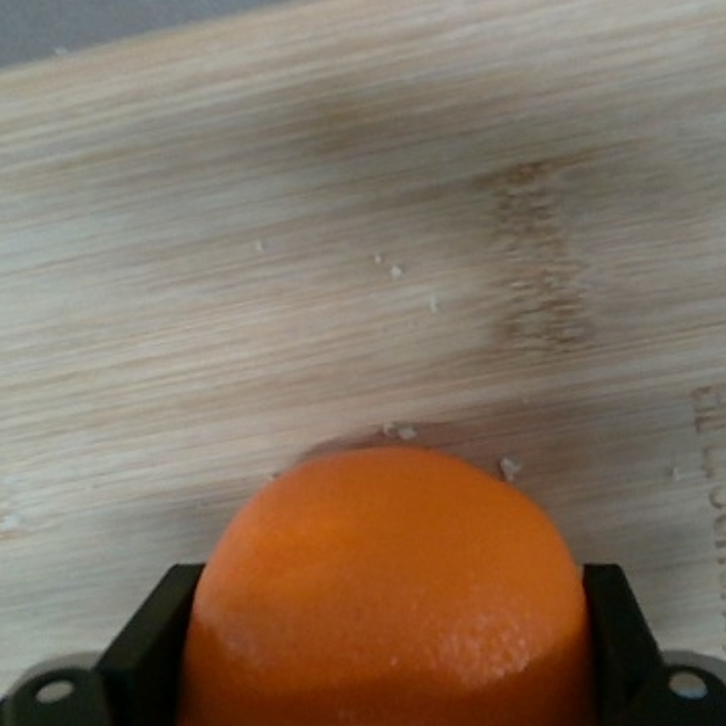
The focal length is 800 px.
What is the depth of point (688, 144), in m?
0.139
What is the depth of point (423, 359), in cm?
15.3
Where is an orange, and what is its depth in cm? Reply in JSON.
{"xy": [390, 622], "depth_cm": 11.7}
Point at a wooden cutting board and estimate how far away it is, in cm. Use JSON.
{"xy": [501, 212], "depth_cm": 14.4}
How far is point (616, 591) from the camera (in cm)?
13.9
